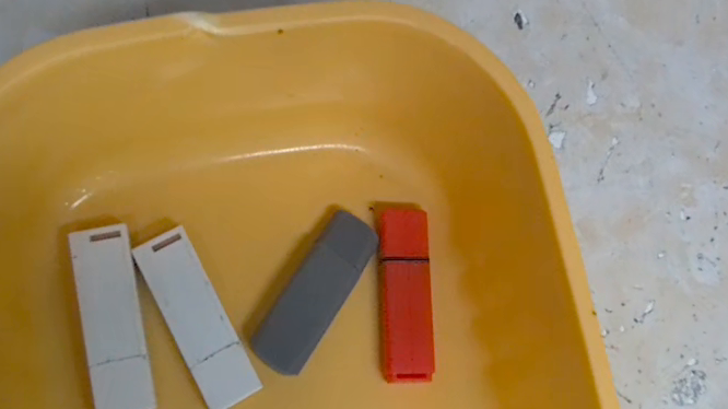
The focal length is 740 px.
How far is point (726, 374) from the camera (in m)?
0.277
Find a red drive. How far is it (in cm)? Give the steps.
Location: (402, 223)
Opposite edges: (401, 206), (409, 382)
Apparent size = sqrt((409 - 401)**2 + (382 - 206)**2) = 176 px
Actual size ~ 5.6 cm
Distance from the camera = focal length * actual size / apparent size = 740 * 5.6 / 176 = 23.5 cm
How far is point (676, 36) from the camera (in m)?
0.300
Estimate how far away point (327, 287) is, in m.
0.241
